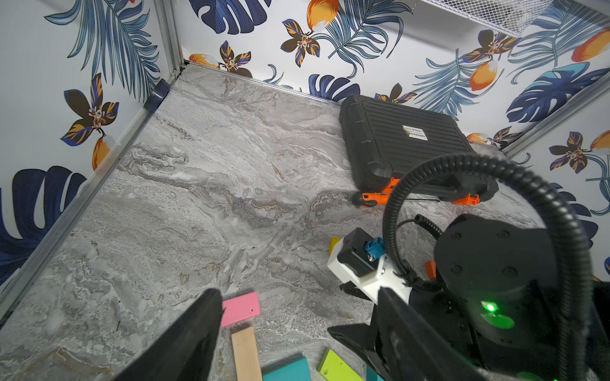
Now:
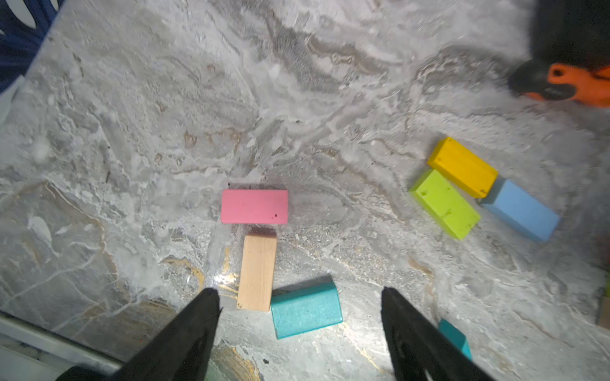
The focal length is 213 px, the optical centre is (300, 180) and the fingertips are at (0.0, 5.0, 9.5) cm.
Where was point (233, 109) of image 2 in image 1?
[212, 250]
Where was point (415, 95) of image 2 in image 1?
[312, 217]
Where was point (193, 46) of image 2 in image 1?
[181, 218]
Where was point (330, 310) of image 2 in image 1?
[302, 371]
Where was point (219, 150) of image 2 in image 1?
[206, 279]
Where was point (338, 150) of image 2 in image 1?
[280, 257]
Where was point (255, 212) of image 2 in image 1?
[238, 312]
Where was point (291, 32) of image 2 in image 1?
[240, 199]
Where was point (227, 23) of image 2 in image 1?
[202, 201]
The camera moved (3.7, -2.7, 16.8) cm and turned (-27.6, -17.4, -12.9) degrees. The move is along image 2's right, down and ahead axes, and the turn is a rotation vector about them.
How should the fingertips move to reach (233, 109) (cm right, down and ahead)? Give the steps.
In image 1: (212, 250)
Lens distortion: small
Corrected for the turn = (212, 250) rotated by (27.6, 17.4, 12.9) degrees = (282, 131)
Parallax in x = 282 - 233 = 49 px
Pixels from centre = 282 - 300 = -18 px
Depth = (focal length * move right - pixels from centre * move ahead) / parallax = (213 * 3.7 - (-18) * 16.8) / 49 = (788.1 - (-302.4)) / 49 = 1090.5 / 49 = 22.3 cm
Right of the camera: about -6.9 cm
Down from the camera: about -6.9 cm
Offset = (right, down, depth) - fingertips = (-6.9, -6.9, 22.3) - (0.0, 5.0, 9.5) = (-6.9, -11.9, 12.8) cm
Between the fingers? no
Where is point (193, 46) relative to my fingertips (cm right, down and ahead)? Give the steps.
In image 1: (181, 218)
Lens distortion: small
Corrected for the turn = (181, 218) rotated by (27.6, 17.4, 12.9) degrees = (258, 95)
Parallax in x = 258 - 193 = 65 px
Pixels from centre = 258 - 300 = -42 px
Depth = (focal length * move right - pixels from centre * move ahead) / parallax = (213 * 3.7 - (-42) * 16.8) / 65 = (788.1 - (-705.6)) / 65 = 1493.7 / 65 = 23.0 cm
Right of the camera: about -11.4 cm
Down from the camera: about -13.6 cm
Offset = (right, down, depth) - fingertips = (-11.4, -13.6, 23.0) - (0.0, 5.0, 9.5) = (-11.4, -18.6, 13.5) cm
Between the fingers? no
